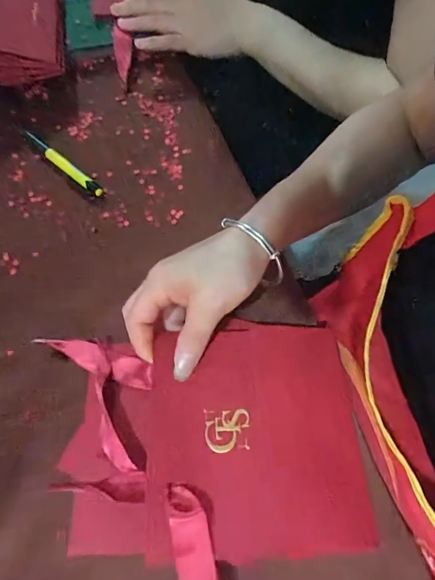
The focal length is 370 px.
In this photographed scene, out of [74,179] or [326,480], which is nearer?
[326,480]

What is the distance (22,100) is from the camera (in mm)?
391

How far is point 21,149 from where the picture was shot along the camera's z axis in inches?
14.65

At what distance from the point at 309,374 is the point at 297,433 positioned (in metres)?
0.040

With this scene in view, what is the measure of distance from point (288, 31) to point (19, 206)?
0.347m

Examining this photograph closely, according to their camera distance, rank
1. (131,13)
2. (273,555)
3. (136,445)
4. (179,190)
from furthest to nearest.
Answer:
1. (131,13)
2. (179,190)
3. (136,445)
4. (273,555)

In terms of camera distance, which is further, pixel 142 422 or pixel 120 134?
pixel 120 134

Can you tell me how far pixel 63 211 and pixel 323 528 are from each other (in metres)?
0.320

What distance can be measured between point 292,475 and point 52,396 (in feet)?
0.586

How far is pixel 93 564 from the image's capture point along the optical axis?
0.236 m

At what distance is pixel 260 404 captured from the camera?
250mm

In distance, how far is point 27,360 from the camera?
0.942 ft

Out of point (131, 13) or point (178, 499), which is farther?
point (131, 13)

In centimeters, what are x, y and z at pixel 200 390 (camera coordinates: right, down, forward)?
(-1.2, 6.9, 25.3)

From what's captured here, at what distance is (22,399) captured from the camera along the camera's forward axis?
27.9cm

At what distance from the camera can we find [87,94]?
1.311 ft

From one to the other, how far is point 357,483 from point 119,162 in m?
0.336

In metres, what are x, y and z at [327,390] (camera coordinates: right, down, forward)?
(0.075, 0.068, 0.252)

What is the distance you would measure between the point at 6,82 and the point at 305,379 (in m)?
0.412

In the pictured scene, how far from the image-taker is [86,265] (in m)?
0.335

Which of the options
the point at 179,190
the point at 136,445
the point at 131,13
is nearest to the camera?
the point at 136,445

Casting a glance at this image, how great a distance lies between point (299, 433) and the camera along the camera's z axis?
0.791ft

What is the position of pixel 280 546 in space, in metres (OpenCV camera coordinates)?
(0.036, 0.144, 0.208)
